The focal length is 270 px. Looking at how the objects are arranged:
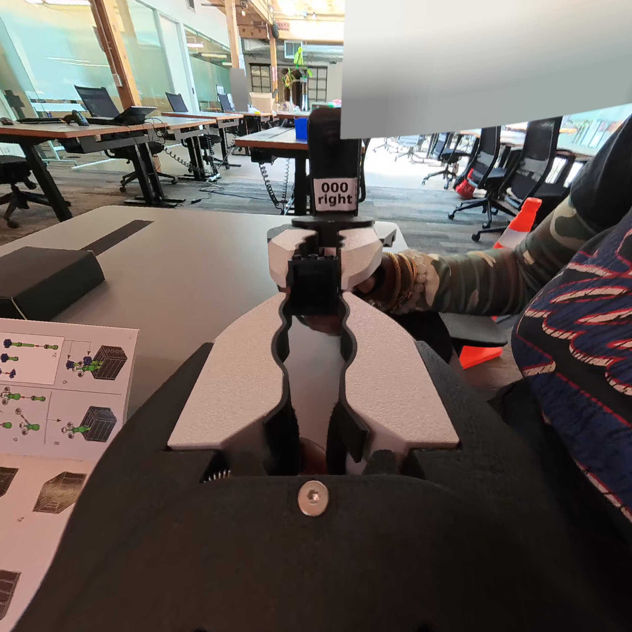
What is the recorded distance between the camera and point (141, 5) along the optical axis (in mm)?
4323

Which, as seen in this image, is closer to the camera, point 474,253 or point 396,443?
point 396,443

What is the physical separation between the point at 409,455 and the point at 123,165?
19.777 ft

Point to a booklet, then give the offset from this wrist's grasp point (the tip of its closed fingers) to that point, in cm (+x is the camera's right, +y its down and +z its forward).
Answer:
[65,382], offset (-19.1, 6.0, 5.9)

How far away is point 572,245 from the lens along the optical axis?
290mm

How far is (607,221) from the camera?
251 mm

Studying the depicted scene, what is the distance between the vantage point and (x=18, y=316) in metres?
0.30

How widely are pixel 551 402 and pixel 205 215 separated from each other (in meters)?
0.71

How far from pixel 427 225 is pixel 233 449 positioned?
3009mm

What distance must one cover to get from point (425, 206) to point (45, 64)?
553.1 cm

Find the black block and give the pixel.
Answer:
(313, 285)

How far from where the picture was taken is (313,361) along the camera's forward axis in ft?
0.95

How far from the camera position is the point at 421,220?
9.200 ft

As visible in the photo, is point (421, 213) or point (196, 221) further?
point (421, 213)

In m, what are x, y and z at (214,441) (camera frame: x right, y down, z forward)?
(-0.024, 0.030, 0.063)

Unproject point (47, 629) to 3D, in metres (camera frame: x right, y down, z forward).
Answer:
(-0.039, 0.046, 0.039)

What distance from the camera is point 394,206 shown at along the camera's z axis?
3.18 metres

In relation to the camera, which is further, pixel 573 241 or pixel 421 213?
pixel 421 213

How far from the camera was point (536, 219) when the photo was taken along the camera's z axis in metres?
1.56
